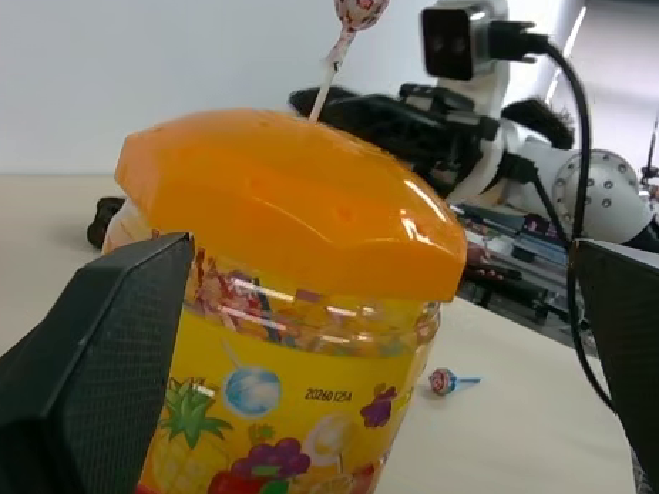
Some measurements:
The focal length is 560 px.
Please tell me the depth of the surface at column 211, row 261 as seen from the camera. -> around 15.9 cm
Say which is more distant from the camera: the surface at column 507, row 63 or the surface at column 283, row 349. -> the surface at column 507, row 63
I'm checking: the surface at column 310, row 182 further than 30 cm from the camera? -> no
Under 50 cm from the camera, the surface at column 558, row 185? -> yes
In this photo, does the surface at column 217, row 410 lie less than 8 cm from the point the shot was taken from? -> no
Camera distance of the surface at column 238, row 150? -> around 16.7 cm
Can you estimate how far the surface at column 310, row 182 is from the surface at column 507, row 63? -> around 19.9 cm
